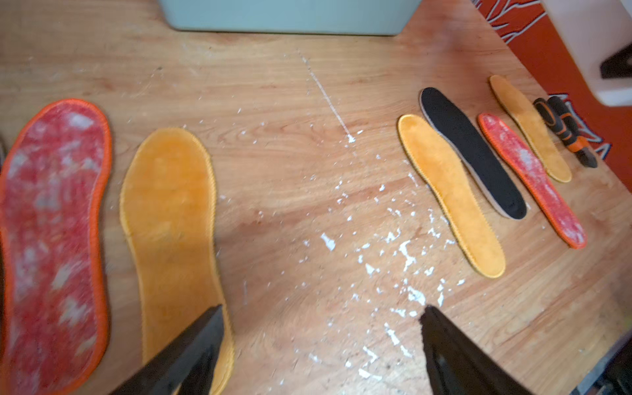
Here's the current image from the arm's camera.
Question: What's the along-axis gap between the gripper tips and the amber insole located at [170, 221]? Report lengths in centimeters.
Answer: 11.2 centimeters.

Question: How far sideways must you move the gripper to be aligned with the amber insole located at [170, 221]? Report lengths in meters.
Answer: Left: 0.139 meters.

